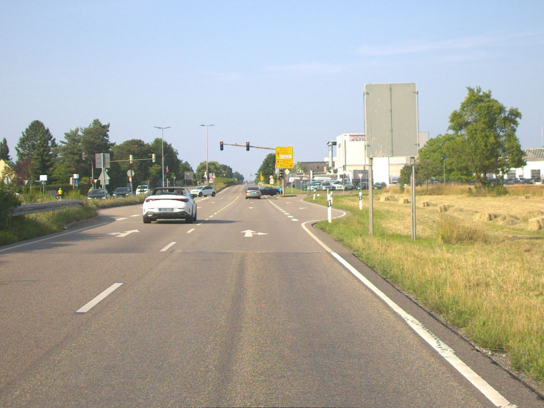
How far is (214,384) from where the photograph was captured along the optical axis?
348 inches

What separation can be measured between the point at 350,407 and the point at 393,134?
24.1 meters

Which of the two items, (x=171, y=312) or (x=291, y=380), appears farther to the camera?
(x=171, y=312)

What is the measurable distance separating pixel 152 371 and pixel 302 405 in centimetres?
185

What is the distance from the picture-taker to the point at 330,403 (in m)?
8.13

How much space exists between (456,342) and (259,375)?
2698mm

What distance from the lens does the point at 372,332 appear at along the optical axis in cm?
1195

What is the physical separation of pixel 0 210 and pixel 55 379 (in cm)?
2118

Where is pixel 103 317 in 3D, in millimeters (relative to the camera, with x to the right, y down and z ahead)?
(-1884, 1256, 13019)

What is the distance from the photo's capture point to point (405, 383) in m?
8.89

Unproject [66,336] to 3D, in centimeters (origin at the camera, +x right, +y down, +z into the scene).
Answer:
(-202, 129, 1143)

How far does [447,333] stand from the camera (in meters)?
11.7

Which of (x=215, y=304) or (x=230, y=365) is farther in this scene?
(x=215, y=304)

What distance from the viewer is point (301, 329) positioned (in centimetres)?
1212

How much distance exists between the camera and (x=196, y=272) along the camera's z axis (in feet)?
64.0

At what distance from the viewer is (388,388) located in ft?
29.1

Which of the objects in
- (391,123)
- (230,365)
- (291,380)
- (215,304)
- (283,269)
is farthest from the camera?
(391,123)

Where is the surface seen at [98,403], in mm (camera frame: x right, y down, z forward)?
(-1198, 1372, 8048)

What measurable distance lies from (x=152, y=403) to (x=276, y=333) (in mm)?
3745

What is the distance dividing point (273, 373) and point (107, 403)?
5.73 feet

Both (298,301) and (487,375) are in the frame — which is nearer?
(487,375)

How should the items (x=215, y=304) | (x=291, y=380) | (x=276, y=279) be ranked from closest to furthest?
1. (x=291, y=380)
2. (x=215, y=304)
3. (x=276, y=279)

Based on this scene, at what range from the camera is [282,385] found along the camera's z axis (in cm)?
877
